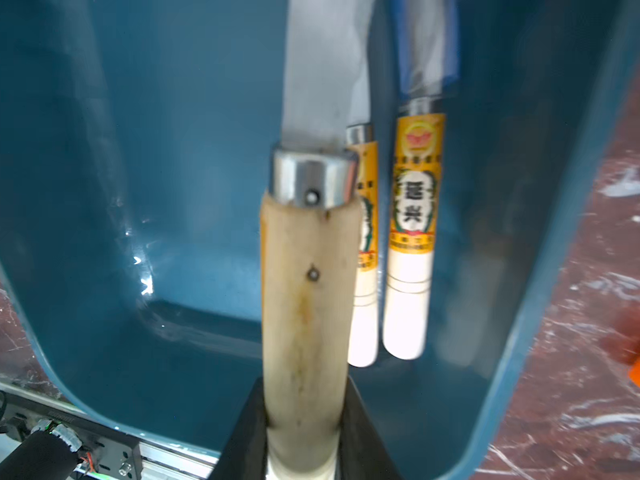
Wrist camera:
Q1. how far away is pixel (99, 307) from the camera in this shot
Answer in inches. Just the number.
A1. 7.1

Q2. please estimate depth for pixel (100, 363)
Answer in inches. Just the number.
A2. 7.0

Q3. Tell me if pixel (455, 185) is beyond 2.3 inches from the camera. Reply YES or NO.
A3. YES

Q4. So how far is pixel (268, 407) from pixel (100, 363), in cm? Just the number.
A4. 17.9

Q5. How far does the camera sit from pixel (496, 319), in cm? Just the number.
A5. 10.7

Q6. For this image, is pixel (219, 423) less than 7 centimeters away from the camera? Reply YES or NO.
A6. NO

